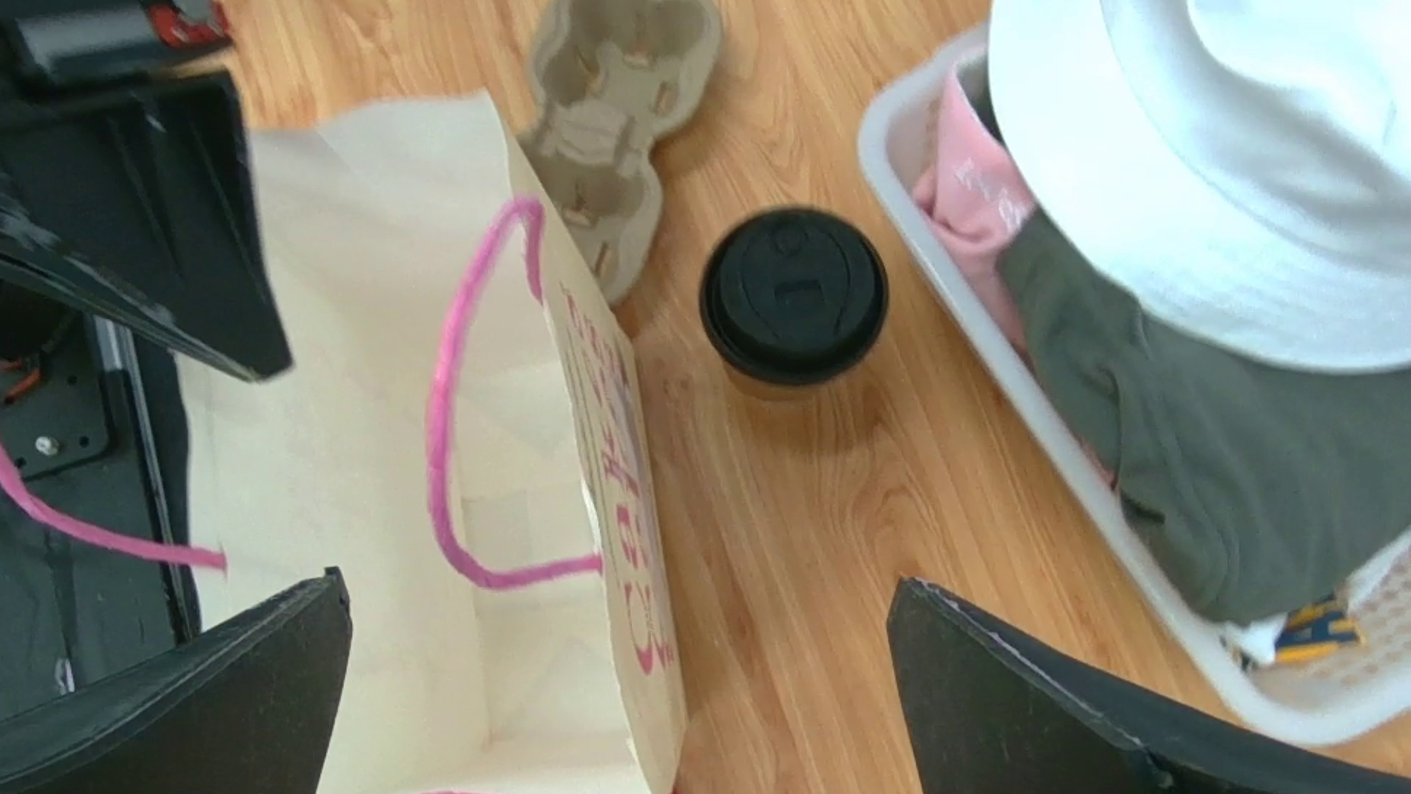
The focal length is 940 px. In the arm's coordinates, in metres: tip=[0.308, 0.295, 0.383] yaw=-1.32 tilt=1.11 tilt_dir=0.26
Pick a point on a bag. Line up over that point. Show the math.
Bag: pixel (511, 697)
Spot straight below the gripper: (645, 674)
Gap right in the image ≈ -0.072 m
Gap up in the image ≈ -0.012 m
Image right, in the arm's axes = (cos(yaw), sin(yaw)) = (cos(-1.32), sin(-1.32)) = (0.248, -0.969)
Image up, in the arm's axes = (-sin(yaw), cos(yaw)) = (0.969, 0.248)
Move = gap right × image right + gap up × image up = -0.072 × (0.248, -0.969) + (-0.012) × (0.969, 0.248) = (-0.029, 0.067) m
New position = tip + move = (0.308, 0.295) + (-0.029, 0.067) = (0.279, 0.362) m
Length of the move = √((-0.029)² + 0.067²) = 0.073 m
Lined up before the move (within 0.02 m)? 0.073 ≥ 0.02, so no
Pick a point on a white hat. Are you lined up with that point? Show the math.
White hat: pixel (1282, 128)
Spot straight below the gripper: (645, 674)
Gap right in the image ≈ 0.242 m
Gap up in the image ≈ 0.192 m
Image right, in the arm's axes = (cos(yaw), sin(yaw)) = (cos(-1.32), sin(-1.32)) = (0.248, -0.969)
Image up, in the arm's axes = (-sin(yaw), cos(yaw)) = (0.969, 0.248)
Move = gap right × image right + gap up × image up = 0.242 × (0.248, -0.969) + 0.192 × (0.969, 0.248) = (0.246, -0.187) m
New position = tip + move = (0.308, 0.295) + (0.246, -0.187) = (0.554, 0.108) m
Length of the move = √(0.246² + (-0.187)²) = 0.309 m
Lined up (within 0.02 m)? 0.309 ≥ 0.02, so no
